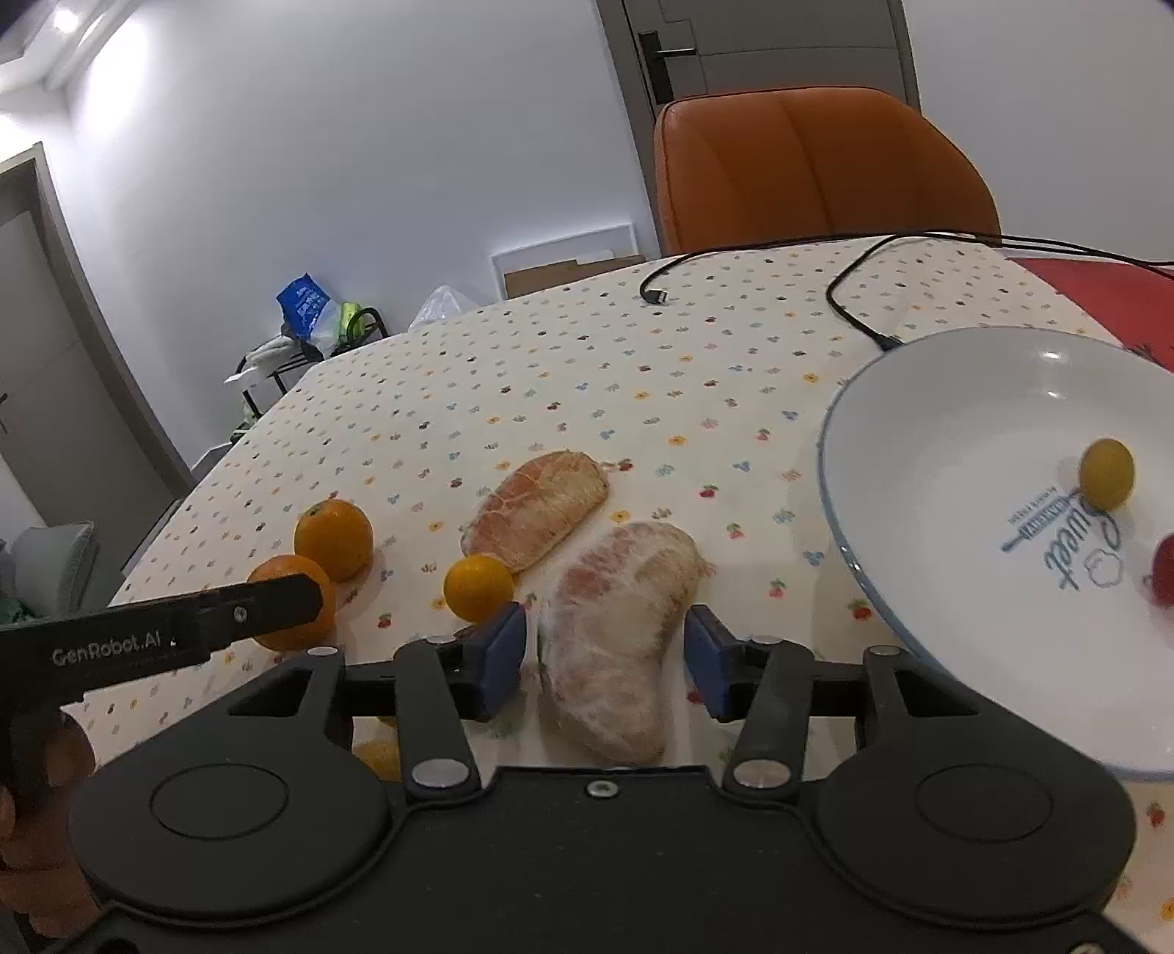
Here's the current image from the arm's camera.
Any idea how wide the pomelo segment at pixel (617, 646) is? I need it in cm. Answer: 3.5 cm
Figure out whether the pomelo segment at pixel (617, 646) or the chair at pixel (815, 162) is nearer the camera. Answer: the pomelo segment
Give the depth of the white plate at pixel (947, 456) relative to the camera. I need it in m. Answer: 0.185 m
